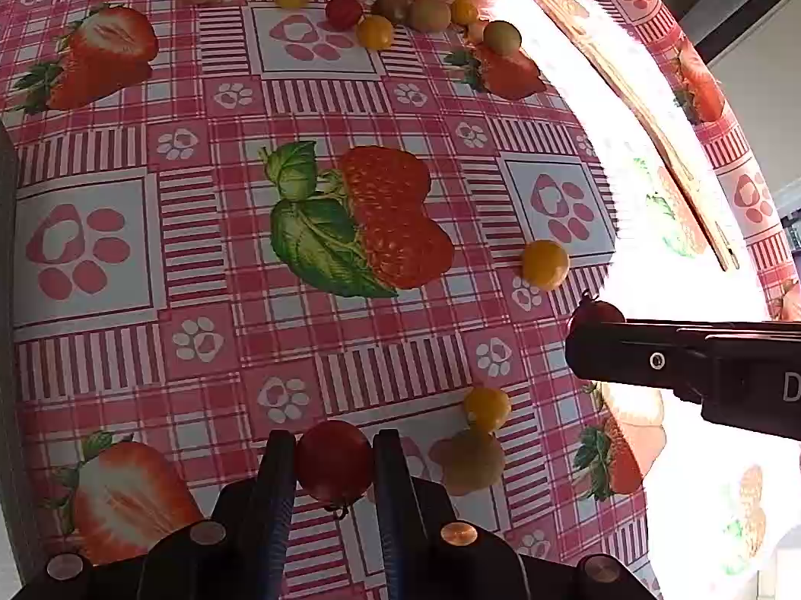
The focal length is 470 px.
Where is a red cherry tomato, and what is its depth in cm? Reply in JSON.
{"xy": [334, 461], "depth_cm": 11.6}
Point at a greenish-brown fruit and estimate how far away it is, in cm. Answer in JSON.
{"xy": [474, 461], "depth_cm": 17.2}
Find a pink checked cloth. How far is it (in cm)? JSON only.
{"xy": [208, 229], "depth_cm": 19.0}
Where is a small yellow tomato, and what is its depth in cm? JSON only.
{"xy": [486, 406], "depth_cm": 18.3}
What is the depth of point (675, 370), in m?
0.109
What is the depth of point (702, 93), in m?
0.293
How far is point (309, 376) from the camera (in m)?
0.184
